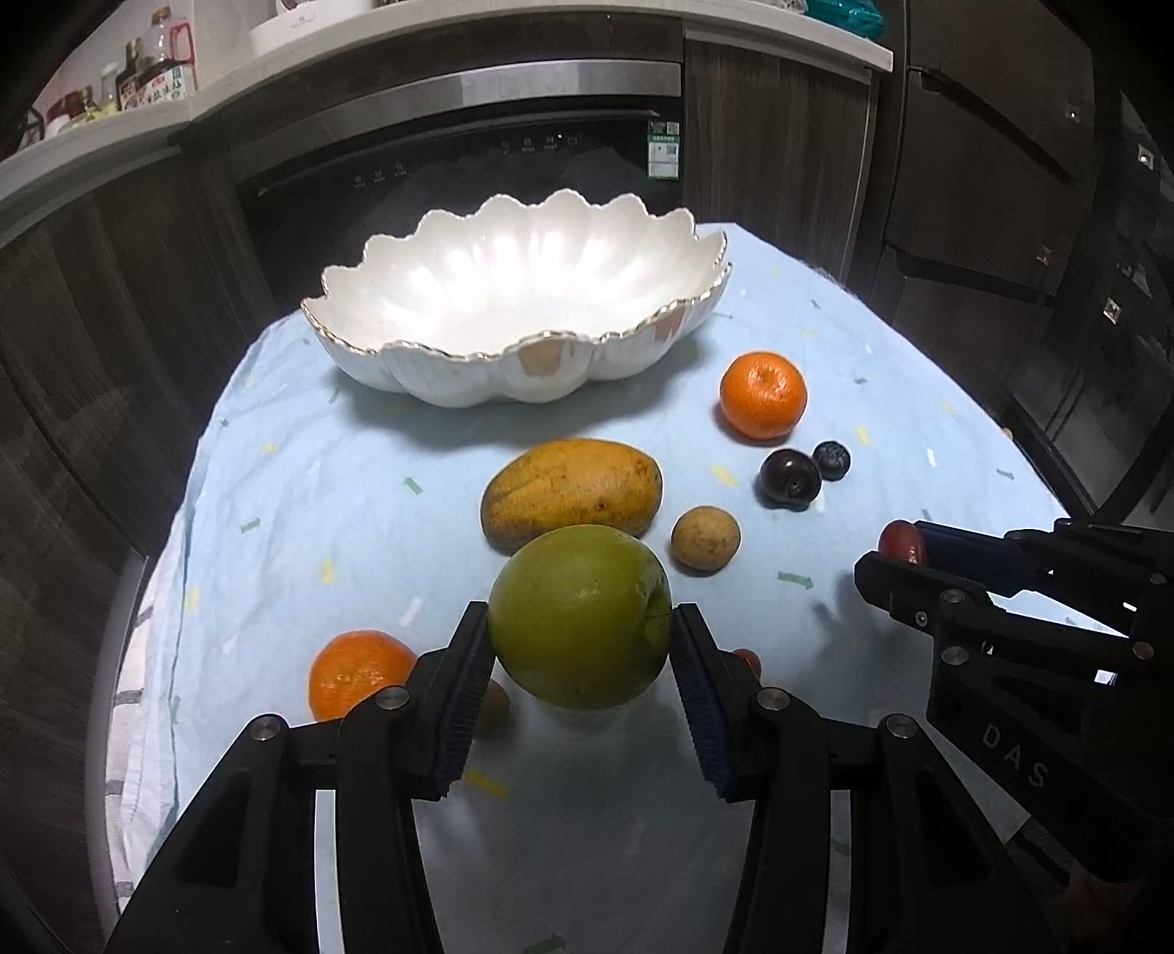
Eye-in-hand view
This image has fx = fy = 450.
[request] How far is the light blue cloth at 328,514 from where the picture was taken?
[reply] The camera is 20.5 centimeters from the light blue cloth at 328,514.
[request] From the camera, how far is the green apple at 580,607?
[reply] Approximately 9.5 centimeters.
[request] How wide is the green apple at 580,607 where the fingers would close on it?
[reply] 4.4 centimeters wide.
